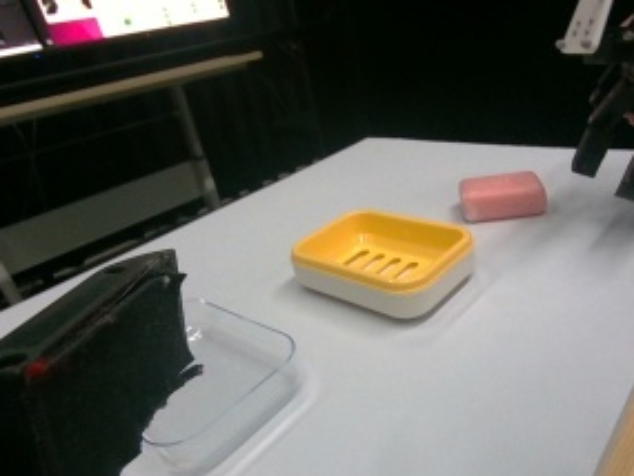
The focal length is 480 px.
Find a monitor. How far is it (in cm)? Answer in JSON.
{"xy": [127, 10], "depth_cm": 166.2}
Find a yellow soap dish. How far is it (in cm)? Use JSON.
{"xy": [383, 259], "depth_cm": 40.4}
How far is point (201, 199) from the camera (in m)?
2.057
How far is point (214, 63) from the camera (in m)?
1.447
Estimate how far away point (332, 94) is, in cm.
194.1
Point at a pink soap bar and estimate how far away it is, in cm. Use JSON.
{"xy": [501, 194], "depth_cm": 44.5}
